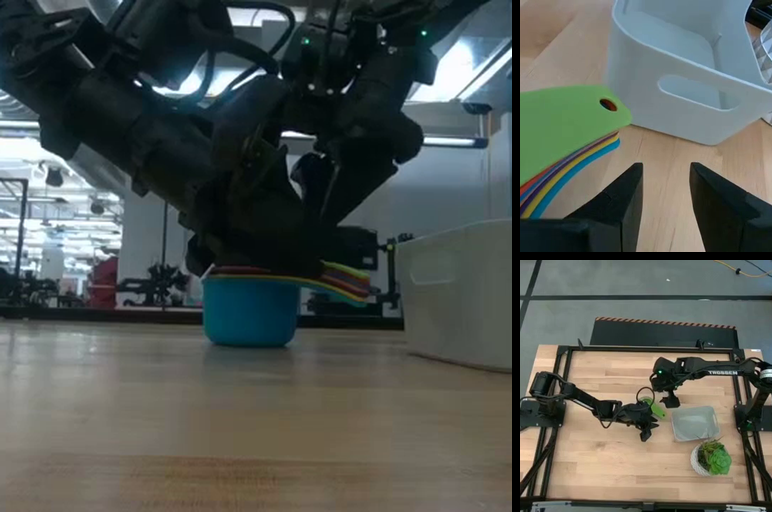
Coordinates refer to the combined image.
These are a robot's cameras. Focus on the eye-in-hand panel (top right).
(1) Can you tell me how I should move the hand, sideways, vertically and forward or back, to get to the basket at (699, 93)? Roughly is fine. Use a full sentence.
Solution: To bring the fingertips to the basket at (699, 93), the gripper must move 5 centimeters right, 1 centimeter up and 15 centimeters forward.
